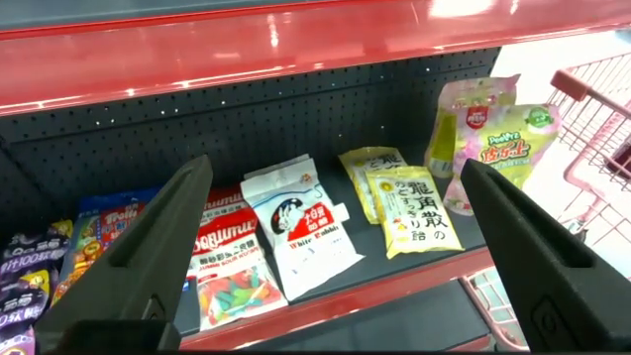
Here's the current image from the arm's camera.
Hey, which is nearer the camera, the surface at (448, 251) or the surface at (385, 48)? Return JSON.

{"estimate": "surface at (385, 48)"}

How far into the scene is the surface at (146, 228), counting from the camera, in centimetres? Return JSON.

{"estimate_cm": 9.2}

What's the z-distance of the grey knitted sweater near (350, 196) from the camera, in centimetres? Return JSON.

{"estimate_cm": null}

